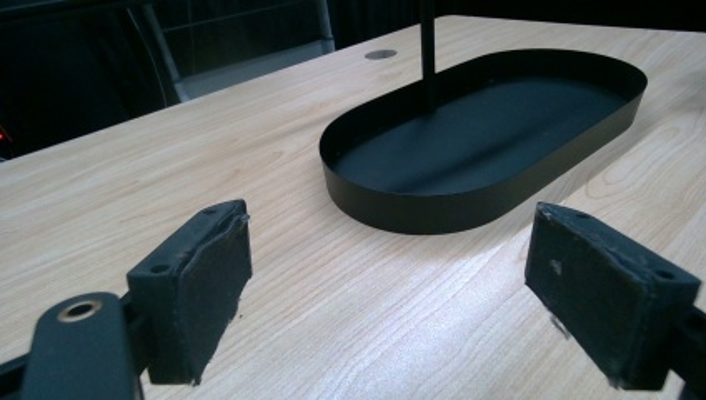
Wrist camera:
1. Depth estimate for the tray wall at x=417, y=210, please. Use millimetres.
Around 211mm.
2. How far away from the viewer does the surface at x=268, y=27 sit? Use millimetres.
Close to 1791mm.
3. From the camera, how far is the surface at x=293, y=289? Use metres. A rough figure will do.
Roughly 0.20m.
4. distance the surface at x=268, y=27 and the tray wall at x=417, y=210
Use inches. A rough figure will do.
73in or so.
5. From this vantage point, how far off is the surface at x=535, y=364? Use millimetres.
Looks like 151mm.
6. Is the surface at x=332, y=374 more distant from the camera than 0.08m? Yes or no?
Yes.
